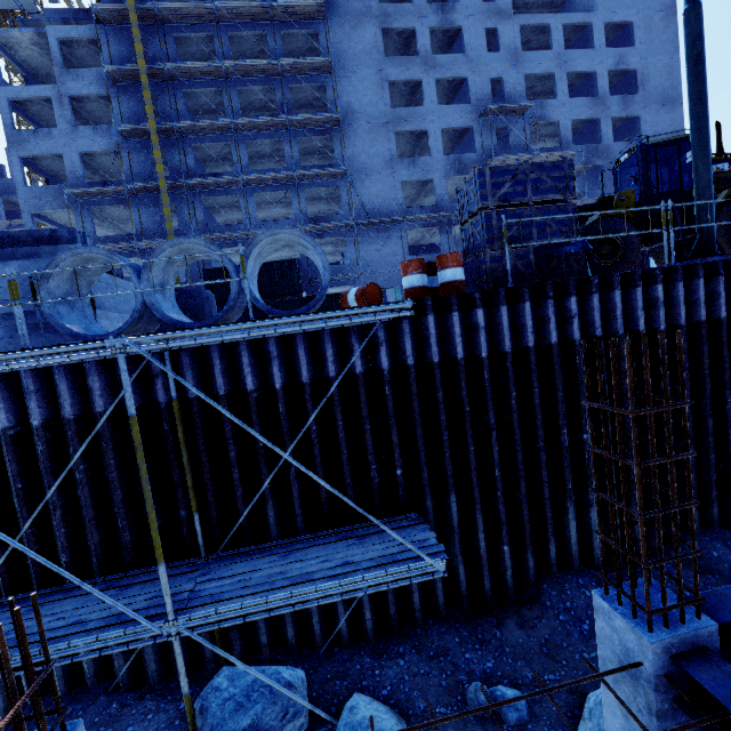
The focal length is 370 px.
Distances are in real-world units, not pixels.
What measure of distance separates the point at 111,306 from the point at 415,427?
1025cm

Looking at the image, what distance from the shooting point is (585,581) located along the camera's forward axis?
24.4 feet

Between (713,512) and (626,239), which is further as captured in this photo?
(626,239)

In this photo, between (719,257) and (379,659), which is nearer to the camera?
(379,659)

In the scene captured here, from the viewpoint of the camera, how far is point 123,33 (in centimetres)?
2694

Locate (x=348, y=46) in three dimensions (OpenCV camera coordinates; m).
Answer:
(-1.32, -25.51, 29.20)

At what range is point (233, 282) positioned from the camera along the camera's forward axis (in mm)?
6980

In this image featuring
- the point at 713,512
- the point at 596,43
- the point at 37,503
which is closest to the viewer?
the point at 37,503

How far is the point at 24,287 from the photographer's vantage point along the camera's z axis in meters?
8.90

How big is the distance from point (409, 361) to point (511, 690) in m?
5.64

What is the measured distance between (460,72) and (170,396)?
36606 mm

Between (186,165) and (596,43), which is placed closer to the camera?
(186,165)

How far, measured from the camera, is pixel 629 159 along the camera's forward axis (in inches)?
488

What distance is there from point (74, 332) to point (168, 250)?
2243mm

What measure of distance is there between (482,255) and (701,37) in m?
7.07

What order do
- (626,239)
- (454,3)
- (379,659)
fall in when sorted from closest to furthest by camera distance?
1. (379,659)
2. (626,239)
3. (454,3)

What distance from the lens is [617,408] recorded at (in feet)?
9.39

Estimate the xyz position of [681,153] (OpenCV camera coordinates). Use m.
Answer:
(10.52, -7.06, 12.17)

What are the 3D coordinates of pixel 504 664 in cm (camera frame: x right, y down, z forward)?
(248, 534, 653)

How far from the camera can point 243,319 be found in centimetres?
2486

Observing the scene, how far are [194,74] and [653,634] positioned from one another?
3715 cm

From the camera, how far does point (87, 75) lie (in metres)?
26.8

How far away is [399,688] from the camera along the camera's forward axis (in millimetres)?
6340
